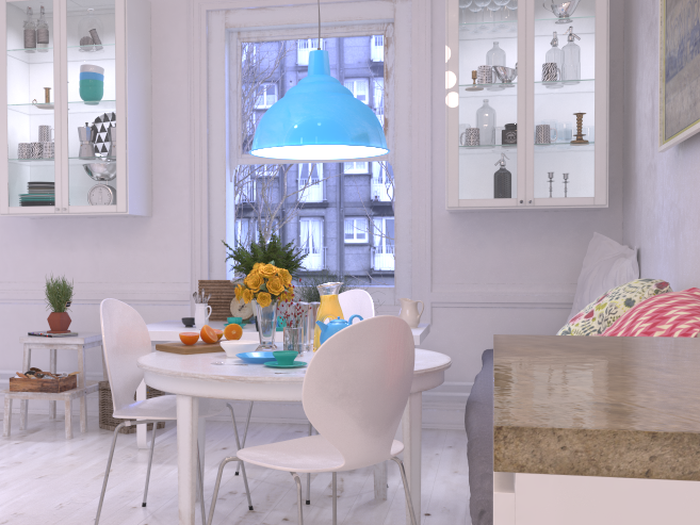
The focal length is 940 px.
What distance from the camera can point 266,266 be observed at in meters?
3.65

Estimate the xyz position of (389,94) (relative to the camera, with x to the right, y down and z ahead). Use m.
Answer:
(0.23, -1.00, 5.65)

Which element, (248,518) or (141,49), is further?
(141,49)

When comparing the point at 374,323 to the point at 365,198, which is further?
the point at 365,198

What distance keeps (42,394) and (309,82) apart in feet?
8.12

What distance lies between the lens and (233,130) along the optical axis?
5794mm

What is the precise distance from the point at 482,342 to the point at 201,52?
2395 millimetres

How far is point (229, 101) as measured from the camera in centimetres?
579

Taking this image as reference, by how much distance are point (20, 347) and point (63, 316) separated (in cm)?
77

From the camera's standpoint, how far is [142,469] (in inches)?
171

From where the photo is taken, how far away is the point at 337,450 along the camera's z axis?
2.76 meters

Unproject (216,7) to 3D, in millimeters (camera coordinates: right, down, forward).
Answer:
(-803, -1533, 5668)

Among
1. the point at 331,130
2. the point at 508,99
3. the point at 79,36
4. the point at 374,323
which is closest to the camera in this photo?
the point at 374,323

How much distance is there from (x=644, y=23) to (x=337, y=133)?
75.4 inches

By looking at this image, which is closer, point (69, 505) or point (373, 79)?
point (69, 505)

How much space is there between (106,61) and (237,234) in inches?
152

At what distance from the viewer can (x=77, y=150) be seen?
5.39 meters

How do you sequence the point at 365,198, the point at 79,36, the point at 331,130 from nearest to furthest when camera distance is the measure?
1. the point at 331,130
2. the point at 79,36
3. the point at 365,198

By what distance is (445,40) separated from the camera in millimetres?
5084

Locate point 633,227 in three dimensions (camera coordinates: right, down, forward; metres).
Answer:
(1.44, -0.18, 4.96)

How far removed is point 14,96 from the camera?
5445mm

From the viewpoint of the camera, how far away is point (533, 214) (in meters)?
5.41

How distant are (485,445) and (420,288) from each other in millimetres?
2931
